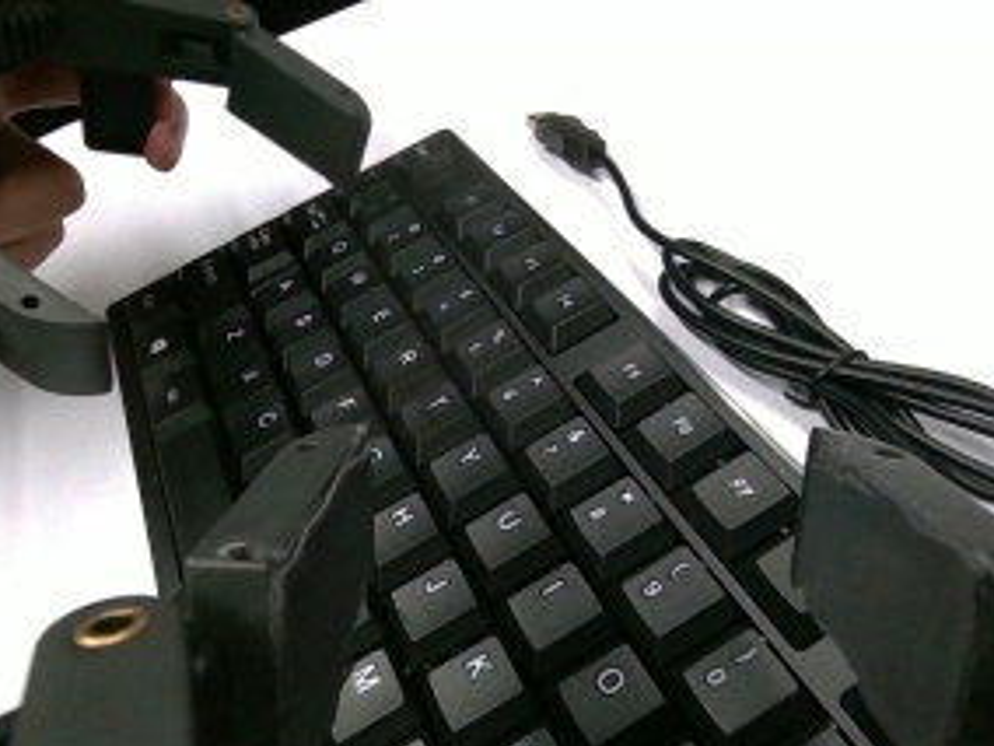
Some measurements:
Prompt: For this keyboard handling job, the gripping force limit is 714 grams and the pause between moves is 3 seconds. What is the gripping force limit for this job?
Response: The gripping force limit is 714 grams.

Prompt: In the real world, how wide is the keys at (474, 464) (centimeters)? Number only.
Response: 1.5

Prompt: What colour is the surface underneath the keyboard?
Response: The surface is white.

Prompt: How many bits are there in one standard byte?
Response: A standard byte has eight bits.

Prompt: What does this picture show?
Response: It shows a computer keyboard and its coiled cable on a flat surface, with dark gripper parts around it and part of a hand.

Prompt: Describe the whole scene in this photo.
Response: A keyboard lies at an angle on a plain surface, with a bundled cable ending in a USB plug beside it. Dark gripper jaws reach in from the bottom and right, while another dark gripper-like device with a person's fingers around it is at the upper left.

